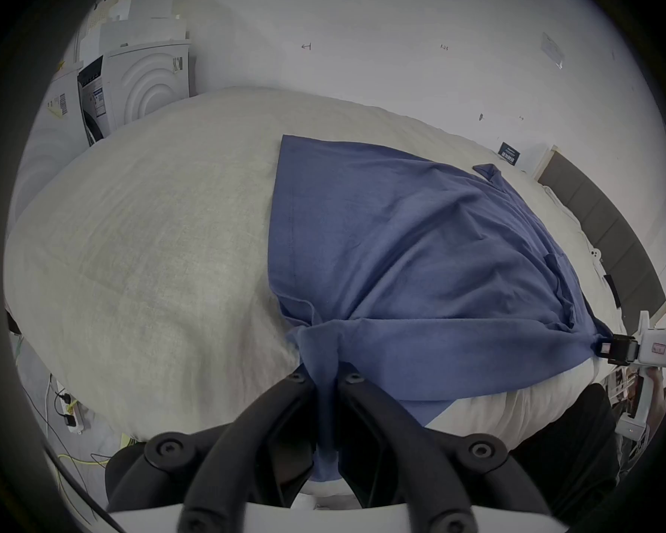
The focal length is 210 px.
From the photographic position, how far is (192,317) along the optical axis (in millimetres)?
116

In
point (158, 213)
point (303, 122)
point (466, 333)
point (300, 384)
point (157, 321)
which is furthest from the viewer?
point (303, 122)

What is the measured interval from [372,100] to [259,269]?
3.735 ft

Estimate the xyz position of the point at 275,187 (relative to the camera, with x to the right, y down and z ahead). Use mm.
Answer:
(-61, -84, 209)

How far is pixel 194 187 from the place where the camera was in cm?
19.2

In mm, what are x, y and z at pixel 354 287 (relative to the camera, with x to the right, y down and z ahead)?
(15, 15, 150)

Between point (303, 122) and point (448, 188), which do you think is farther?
point (303, 122)

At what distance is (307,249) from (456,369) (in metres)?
0.144

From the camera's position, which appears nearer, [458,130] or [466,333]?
[466,333]

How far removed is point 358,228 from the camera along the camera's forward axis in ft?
0.630

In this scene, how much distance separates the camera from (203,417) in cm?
8.6

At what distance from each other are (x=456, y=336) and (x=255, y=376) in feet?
0.444

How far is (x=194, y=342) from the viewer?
0.108 m

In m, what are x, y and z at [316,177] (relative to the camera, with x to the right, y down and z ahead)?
(-0.019, -0.104, 0.233)

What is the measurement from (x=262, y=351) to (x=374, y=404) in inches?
3.11

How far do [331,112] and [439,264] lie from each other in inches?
20.34

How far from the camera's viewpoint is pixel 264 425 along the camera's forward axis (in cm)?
5.3

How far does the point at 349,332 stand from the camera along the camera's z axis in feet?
0.391

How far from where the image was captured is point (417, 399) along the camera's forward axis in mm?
116

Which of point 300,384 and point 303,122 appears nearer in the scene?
point 300,384

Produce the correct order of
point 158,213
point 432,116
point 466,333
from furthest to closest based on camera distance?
point 432,116 > point 158,213 > point 466,333

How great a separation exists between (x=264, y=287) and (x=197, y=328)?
5.4 centimetres

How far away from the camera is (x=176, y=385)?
90mm
